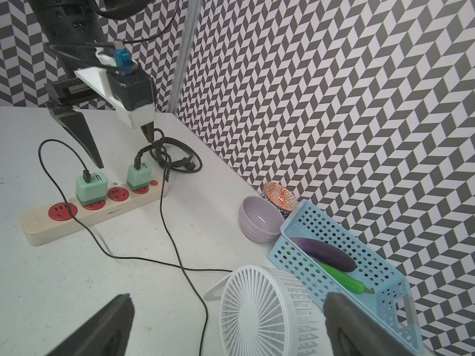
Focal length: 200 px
Question: How far apart sideways are the gripper tips and the power strip, and in what direction?
a) 20.0 centimeters left
b) 20.0 centimeters right
Answer: a

Question: How far apart sideways are the gripper tips and the green adapter, and in what direction?
a) 21.5 centimeters left
b) 21.5 centimeters right
Answer: a

Question: How far does the hand have to reach forward to get level with the power strip?
a) 24.7 centimeters
b) 39.4 centimeters
Answer: a

Question: How far does the hand need to go straight ahead to be even with the green adapter?
a) 45.4 centimeters
b) 24.0 centimeters
c) 86.2 centimeters
Answer: b

